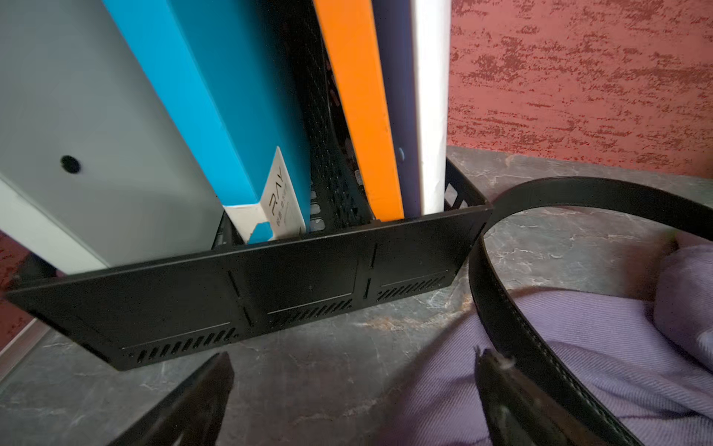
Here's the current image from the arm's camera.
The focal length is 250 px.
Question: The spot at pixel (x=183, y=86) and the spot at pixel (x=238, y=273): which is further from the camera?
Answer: spot at pixel (x=238, y=273)

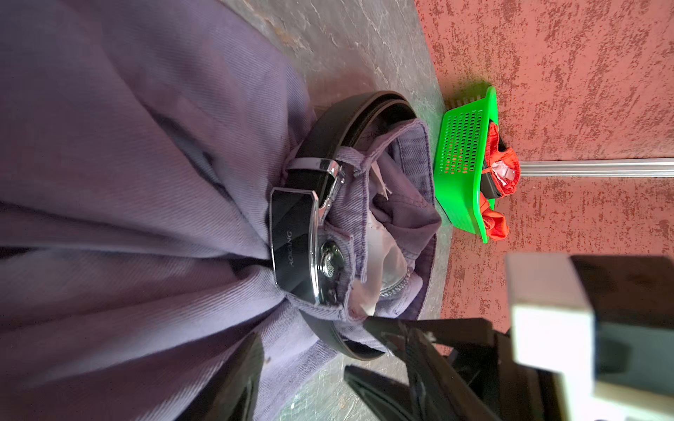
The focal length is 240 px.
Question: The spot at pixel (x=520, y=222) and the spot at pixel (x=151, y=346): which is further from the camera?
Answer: spot at pixel (x=520, y=222)

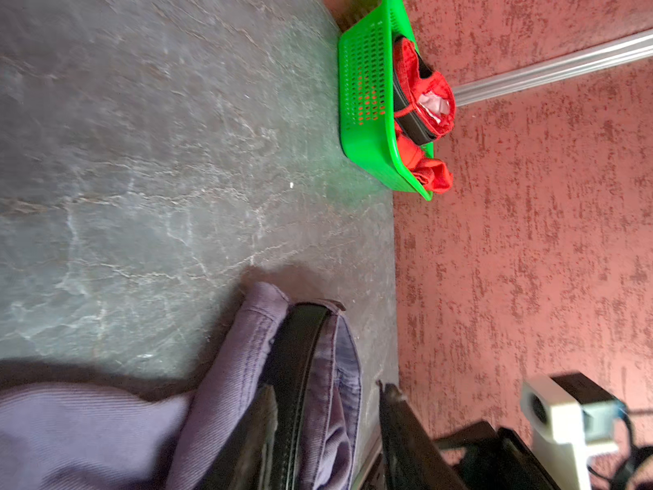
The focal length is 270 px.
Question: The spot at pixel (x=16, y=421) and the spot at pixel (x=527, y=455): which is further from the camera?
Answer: spot at pixel (x=527, y=455)

